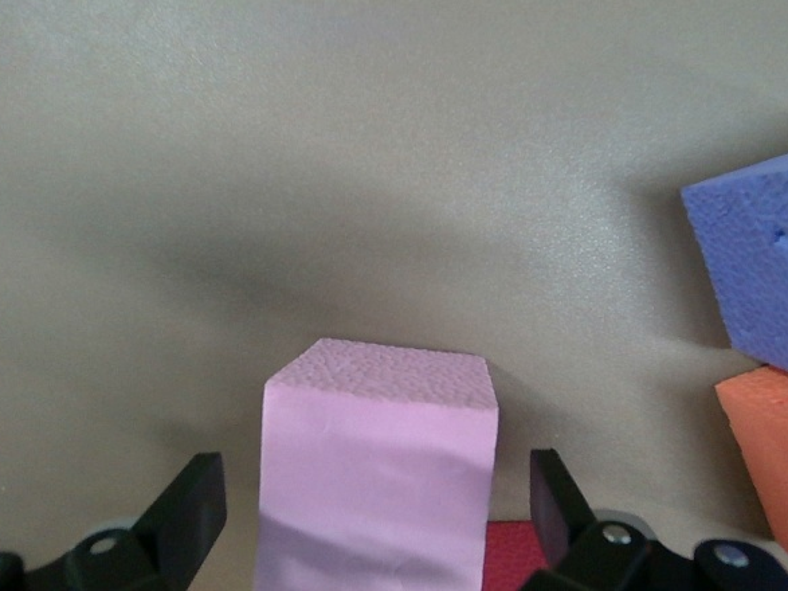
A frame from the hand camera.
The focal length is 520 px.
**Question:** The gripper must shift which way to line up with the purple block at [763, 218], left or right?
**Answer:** right

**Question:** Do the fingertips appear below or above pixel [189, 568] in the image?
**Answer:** above

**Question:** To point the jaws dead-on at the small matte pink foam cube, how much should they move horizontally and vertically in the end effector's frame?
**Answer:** right 0.003 m, then up 0.027 m

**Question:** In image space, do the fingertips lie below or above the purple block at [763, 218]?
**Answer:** below

